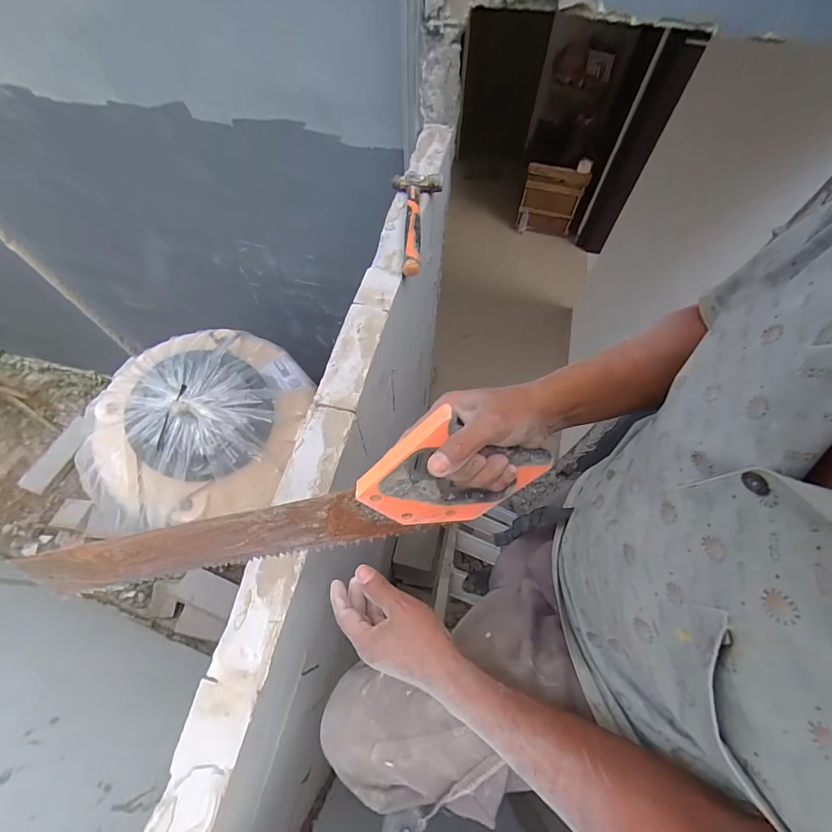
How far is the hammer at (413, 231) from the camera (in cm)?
82.5
